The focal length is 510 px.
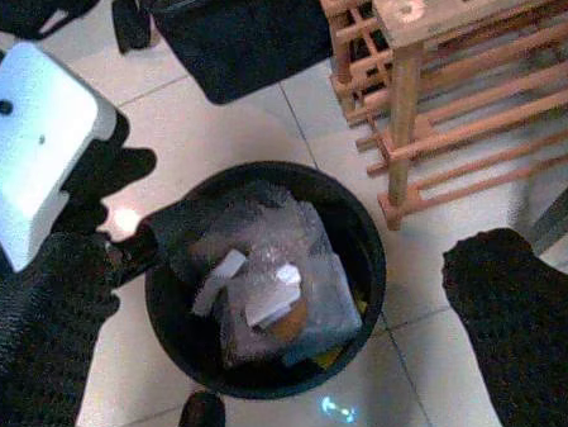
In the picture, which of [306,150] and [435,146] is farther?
[306,150]

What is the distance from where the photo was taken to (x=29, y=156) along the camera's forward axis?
166mm

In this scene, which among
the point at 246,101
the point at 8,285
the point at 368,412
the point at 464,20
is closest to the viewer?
the point at 8,285

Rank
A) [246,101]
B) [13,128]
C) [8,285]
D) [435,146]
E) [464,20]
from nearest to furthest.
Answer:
[8,285] < [13,128] < [464,20] < [435,146] < [246,101]

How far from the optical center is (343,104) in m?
0.741

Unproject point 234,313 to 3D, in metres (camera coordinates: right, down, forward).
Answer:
(-0.057, 0.113, 0.576)

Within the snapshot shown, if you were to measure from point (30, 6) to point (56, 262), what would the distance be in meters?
1.032

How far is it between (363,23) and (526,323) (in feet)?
1.691

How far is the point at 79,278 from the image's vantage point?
0.084 m

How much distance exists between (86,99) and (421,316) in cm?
59.8

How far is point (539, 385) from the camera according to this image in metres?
0.076

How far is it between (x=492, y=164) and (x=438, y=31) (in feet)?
1.388

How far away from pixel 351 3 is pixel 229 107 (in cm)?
31.9

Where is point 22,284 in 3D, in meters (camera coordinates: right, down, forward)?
(-0.039, 0.011, 0.074)

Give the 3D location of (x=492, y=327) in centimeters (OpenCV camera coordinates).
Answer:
(3.5, 1.9, 8.8)

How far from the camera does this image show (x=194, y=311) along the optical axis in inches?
23.12

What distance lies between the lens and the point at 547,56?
0.726 metres

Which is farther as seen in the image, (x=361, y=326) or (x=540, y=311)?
(x=361, y=326)

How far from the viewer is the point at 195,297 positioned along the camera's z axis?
1.935 ft

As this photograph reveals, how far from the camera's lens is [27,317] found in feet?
0.225

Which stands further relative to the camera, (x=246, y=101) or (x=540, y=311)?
(x=246, y=101)

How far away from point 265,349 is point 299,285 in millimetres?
78

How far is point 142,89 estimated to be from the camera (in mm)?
879
